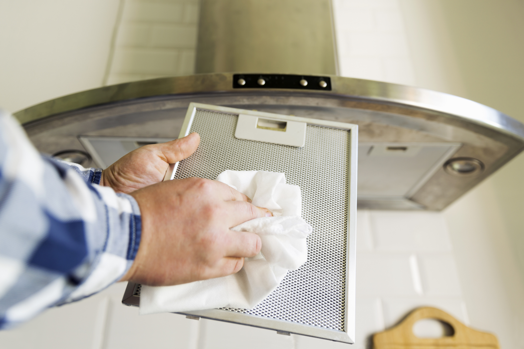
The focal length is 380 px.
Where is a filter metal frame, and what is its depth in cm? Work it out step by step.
Position in the image: (350, 241)
Endpoints: (275, 115), (292, 333)
Apparent size = sqrt((292 - 275)^2 + (333 - 115)^2) = 219 px
Real size ≈ 26.7 cm
Depth = focal length * real size / apparent size = 380 * 26.7 / 219 = 46.3 cm
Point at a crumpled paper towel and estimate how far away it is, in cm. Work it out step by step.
Position in the image: (256, 267)
Endpoints: (152, 313), (300, 195)
Apparent size = sqrt((300 - 152)^2 + (313 - 195)^2) = 189 px
Real size ≈ 22.7 cm
Depth = focal length * real size / apparent size = 380 * 22.7 / 189 = 45.6 cm
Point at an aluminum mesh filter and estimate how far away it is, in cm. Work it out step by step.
Position in the image: (317, 210)
Endpoints: (236, 115), (343, 329)
Apparent size = sqrt((343 - 236)^2 + (329 - 115)^2) = 239 px
Real size ≈ 33.9 cm
Depth = focal length * real size / apparent size = 380 * 33.9 / 239 = 53.9 cm
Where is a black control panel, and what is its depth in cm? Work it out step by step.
Position in the image: (281, 81)
Endpoints: (232, 80), (330, 83)
Apparent size = sqrt((330 - 232)^2 + (83 - 80)^2) = 98 px
Real size ≈ 17.1 cm
Depth = focal length * real size / apparent size = 380 * 17.1 / 98 = 66.3 cm
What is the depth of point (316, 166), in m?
0.552
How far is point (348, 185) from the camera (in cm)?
53.5
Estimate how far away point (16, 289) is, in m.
0.305
